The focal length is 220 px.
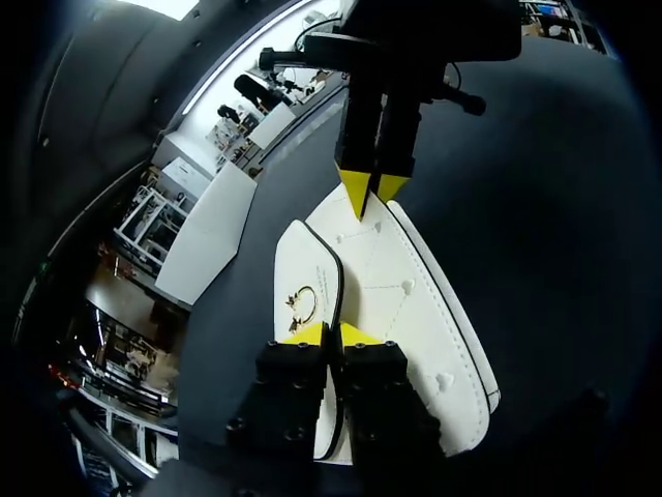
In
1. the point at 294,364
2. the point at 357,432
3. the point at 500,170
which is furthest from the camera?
the point at 500,170

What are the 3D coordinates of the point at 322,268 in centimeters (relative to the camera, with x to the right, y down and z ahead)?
(-0.6, 1.5, 15.3)

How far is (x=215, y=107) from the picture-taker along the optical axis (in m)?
4.192

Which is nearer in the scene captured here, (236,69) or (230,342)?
(230,342)

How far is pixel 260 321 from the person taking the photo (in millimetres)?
280

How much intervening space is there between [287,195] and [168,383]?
3.792m

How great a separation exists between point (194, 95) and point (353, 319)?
19.954ft

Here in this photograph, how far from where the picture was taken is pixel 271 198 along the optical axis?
0.543 meters

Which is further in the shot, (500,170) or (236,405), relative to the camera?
(236,405)

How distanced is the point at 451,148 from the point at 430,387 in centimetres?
24.1

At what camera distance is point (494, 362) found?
0.090 meters

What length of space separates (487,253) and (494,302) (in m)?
0.039

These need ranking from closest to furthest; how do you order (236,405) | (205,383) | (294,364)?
(294,364), (236,405), (205,383)

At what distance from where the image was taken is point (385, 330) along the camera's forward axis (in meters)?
0.105

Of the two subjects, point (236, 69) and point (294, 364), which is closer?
point (294, 364)

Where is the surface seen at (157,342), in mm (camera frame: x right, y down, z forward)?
(-2873, 1584, 2529)

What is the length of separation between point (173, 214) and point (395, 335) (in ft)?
15.687

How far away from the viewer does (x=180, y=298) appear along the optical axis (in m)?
0.562

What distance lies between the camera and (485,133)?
180 mm

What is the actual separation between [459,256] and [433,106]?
28.4cm

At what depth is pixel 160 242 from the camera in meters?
3.072

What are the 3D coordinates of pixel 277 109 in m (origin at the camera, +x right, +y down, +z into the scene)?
(-0.369, -0.960, 1.282)

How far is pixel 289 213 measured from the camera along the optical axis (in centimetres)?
40.7
